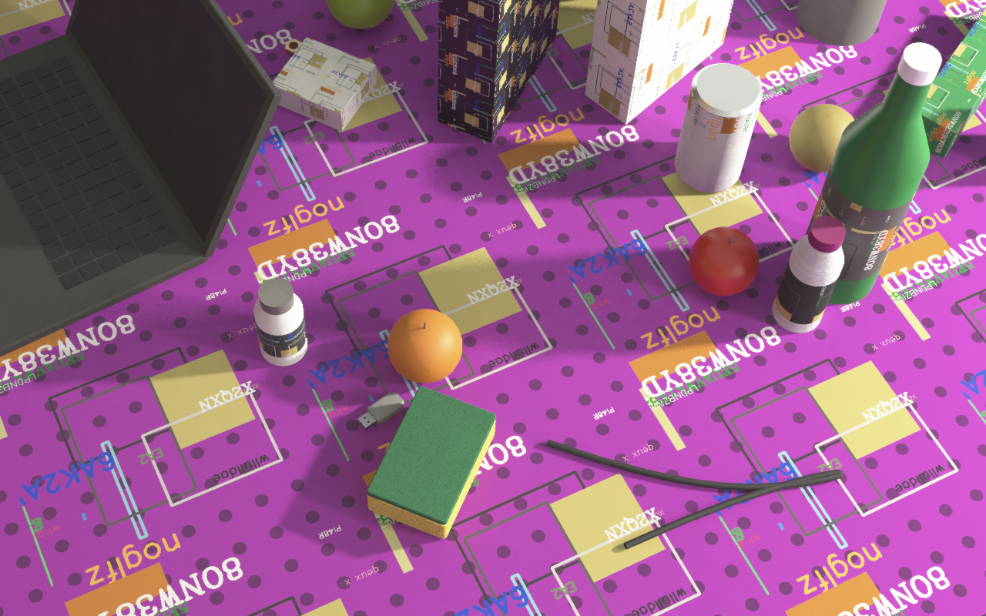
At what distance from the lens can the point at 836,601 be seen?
4.131 feet

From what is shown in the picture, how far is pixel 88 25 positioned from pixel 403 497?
0.604 meters

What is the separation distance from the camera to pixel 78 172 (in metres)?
1.453

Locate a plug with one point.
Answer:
(381, 410)

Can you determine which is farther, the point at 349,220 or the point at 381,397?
the point at 349,220

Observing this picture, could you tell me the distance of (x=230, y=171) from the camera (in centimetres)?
135.4

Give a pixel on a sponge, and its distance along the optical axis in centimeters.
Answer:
(431,462), 127.6 centimeters

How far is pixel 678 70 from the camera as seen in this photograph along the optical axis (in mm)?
1541

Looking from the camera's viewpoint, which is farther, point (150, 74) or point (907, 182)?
point (150, 74)

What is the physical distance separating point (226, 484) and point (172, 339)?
158 mm

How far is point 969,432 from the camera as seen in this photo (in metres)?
1.351

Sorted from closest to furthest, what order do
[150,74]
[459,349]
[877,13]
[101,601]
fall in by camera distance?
[101,601] < [459,349] < [150,74] < [877,13]

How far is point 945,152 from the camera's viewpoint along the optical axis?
1.510 metres

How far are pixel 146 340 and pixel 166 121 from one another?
21.3 cm

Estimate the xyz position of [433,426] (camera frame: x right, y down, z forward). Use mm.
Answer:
(-51, 102, 1294)

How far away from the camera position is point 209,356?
1363mm

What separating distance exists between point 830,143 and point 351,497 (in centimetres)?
56.9

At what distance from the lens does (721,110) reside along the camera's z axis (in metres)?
1.383

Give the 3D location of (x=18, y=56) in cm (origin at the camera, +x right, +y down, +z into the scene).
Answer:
(-48.0, -25.4, 153.0)
